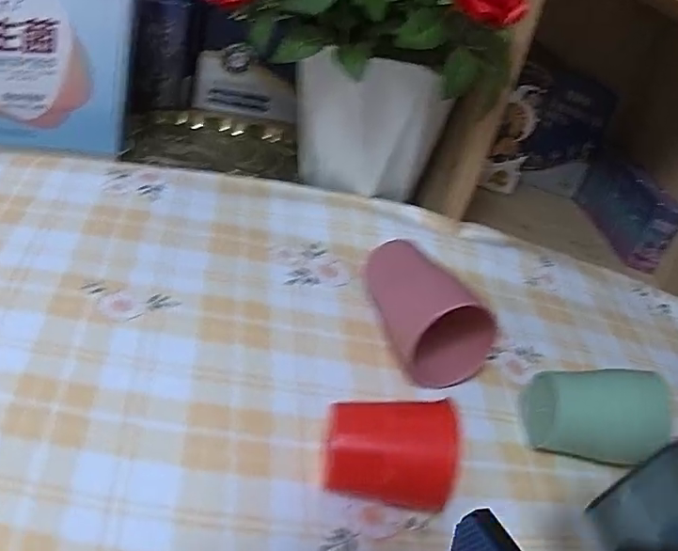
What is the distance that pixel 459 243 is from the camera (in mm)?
578

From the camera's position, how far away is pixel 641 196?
30.63 inches

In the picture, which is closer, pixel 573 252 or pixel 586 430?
pixel 586 430

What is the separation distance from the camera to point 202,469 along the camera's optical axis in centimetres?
29.5

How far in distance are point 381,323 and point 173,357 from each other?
168 millimetres

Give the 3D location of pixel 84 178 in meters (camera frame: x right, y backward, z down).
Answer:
(-0.236, -0.505, -0.097)

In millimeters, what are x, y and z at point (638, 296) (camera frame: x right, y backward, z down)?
(382, -665, 15)

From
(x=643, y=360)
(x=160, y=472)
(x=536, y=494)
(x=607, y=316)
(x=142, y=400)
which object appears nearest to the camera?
(x=160, y=472)

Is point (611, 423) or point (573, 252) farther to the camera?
point (573, 252)

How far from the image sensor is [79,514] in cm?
24.8

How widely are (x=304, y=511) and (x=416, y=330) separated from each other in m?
0.14

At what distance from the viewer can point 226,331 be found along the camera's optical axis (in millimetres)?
390

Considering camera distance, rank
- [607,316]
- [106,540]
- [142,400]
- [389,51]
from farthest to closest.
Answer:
1. [607,316]
2. [389,51]
3. [142,400]
4. [106,540]

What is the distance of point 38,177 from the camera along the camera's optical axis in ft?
1.59

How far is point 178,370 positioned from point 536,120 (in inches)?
25.41

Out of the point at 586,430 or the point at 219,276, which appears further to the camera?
the point at 219,276

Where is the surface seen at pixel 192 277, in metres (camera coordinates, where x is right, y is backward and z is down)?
(-0.110, -0.427, 0.001)

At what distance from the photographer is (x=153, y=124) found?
27.24 inches

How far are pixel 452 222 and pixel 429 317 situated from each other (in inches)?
10.05

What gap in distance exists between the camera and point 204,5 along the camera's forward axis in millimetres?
674

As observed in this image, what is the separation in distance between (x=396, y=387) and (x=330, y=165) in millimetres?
278

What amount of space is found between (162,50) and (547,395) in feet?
1.94

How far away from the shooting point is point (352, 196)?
598 millimetres
